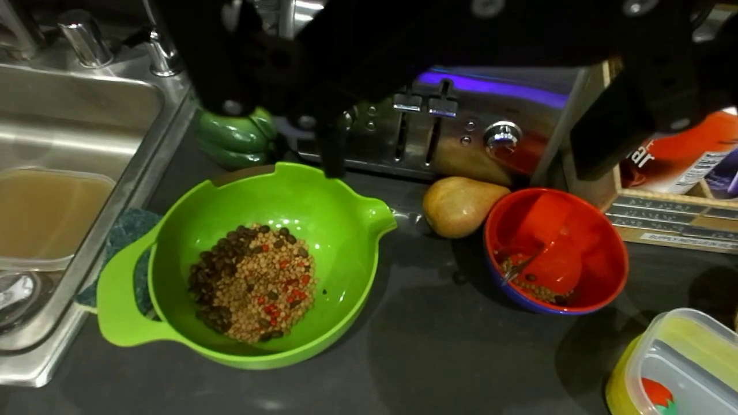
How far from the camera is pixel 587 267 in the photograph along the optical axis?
0.391 metres

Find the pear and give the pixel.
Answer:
(459, 207)

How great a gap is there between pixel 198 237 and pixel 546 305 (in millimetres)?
305

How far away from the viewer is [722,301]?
1.343 ft

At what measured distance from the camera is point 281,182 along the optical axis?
0.395m

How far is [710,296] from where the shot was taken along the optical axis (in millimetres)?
412

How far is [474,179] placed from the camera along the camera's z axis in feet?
1.451

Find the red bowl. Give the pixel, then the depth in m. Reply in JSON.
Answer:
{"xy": [603, 271], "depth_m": 0.377}

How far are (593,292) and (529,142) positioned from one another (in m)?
0.153

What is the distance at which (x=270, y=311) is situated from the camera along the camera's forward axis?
0.355 meters

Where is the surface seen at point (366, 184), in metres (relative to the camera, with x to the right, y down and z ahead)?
(-0.005, -0.028, 0.466)

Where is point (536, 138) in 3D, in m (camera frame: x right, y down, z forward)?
(0.163, -0.070, 0.418)

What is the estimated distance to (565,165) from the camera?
1.432 feet

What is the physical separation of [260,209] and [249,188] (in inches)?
0.91

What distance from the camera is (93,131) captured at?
0.533m

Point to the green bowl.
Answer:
(343,254)

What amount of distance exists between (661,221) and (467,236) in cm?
18.3

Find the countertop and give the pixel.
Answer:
[438, 346]
